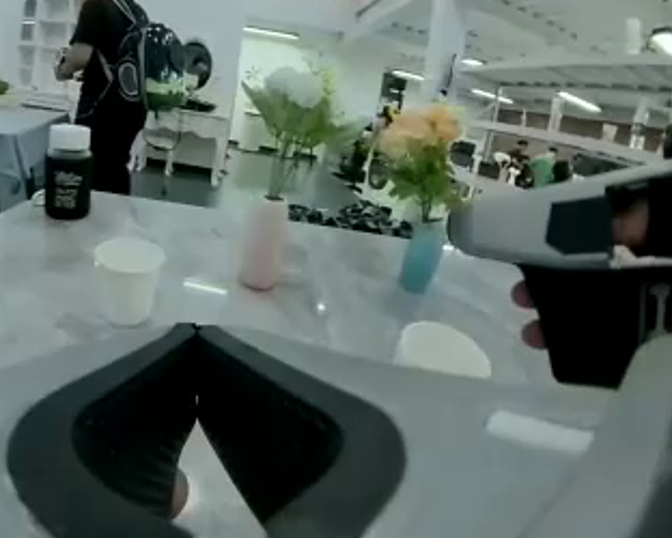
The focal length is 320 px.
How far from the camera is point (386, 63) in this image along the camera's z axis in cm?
515.4

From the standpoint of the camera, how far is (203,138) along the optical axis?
2.938 meters

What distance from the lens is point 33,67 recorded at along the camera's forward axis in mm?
1985

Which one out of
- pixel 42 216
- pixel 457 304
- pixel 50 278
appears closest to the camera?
pixel 50 278

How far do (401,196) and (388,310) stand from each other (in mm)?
165

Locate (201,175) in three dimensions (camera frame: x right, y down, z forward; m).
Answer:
(-1.424, -0.989, 3.249)

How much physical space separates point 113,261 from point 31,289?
12.7cm

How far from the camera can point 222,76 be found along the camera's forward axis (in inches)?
114.94

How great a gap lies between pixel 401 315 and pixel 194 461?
0.347m

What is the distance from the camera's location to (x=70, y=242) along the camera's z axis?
0.363m

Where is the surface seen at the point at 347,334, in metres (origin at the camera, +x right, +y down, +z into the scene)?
(0.016, 0.079, 0.427)

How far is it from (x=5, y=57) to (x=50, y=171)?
394.0 cm

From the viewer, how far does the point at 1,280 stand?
0.248 m

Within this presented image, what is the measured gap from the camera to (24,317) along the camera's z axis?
0.768 feet

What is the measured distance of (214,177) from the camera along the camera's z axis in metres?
3.084

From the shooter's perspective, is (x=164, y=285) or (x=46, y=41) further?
(x=46, y=41)

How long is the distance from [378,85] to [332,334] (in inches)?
232.36

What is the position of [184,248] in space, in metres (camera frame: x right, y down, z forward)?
(-0.228, -0.023, 0.470)

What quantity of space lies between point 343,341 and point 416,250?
0.701ft

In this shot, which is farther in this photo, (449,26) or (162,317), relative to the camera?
(449,26)

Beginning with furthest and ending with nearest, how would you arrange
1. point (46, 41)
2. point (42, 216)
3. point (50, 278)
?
1. point (46, 41)
2. point (42, 216)
3. point (50, 278)

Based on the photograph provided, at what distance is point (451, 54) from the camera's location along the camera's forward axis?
2726 mm

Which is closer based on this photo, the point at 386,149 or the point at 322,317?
the point at 322,317
